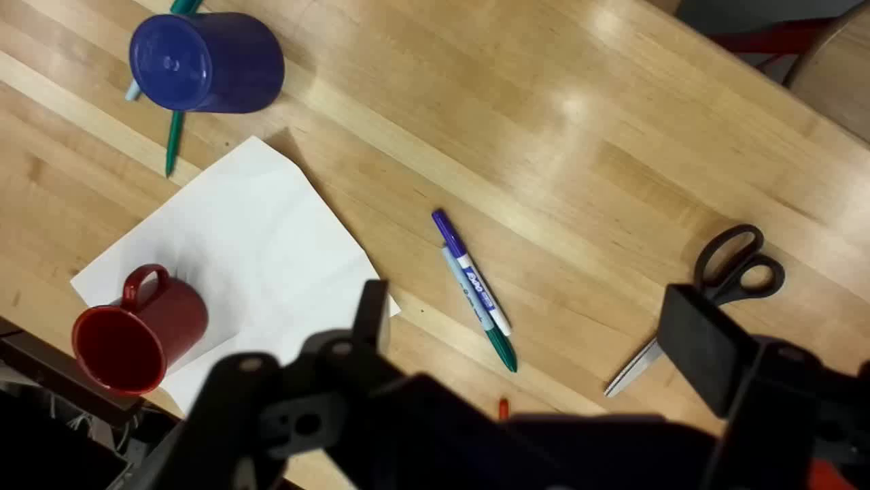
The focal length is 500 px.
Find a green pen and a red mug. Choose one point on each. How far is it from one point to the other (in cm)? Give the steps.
Green pen: at (172, 144), depth: about 45.2 cm
Red mug: at (176, 313), depth: about 47.1 cm
Offset in the image plane: about 15.6 cm
Depth offset = 47.1 - 45.2 = 1.9 cm
Total distance = sqrt(offset in the image plane^2 + depth offset^2) = sqrt(15.6^2 + 1.9^2) = 15.7 cm
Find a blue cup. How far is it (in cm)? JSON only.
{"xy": [238, 64], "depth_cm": 36.1}
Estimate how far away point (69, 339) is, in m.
0.554
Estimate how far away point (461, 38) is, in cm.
39.6
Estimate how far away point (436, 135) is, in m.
0.423
